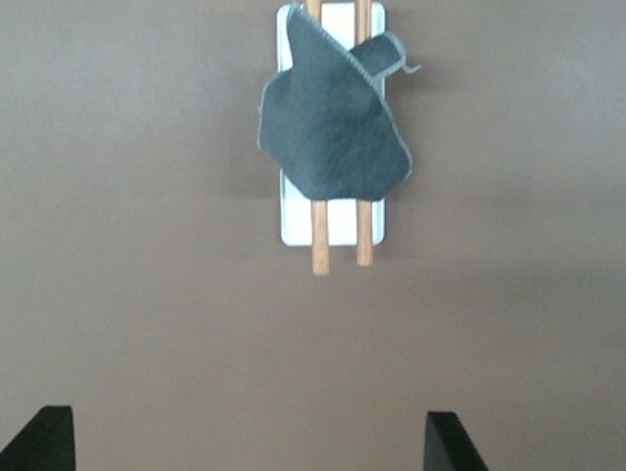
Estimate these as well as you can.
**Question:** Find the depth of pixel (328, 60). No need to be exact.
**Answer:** 18 inches.

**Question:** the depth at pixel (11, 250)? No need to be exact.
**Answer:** 25 inches.

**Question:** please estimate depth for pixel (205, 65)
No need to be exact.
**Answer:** 24 inches.

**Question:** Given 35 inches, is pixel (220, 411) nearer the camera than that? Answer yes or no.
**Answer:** Yes.

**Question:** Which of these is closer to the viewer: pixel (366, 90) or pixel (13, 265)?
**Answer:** Pixel (366, 90).

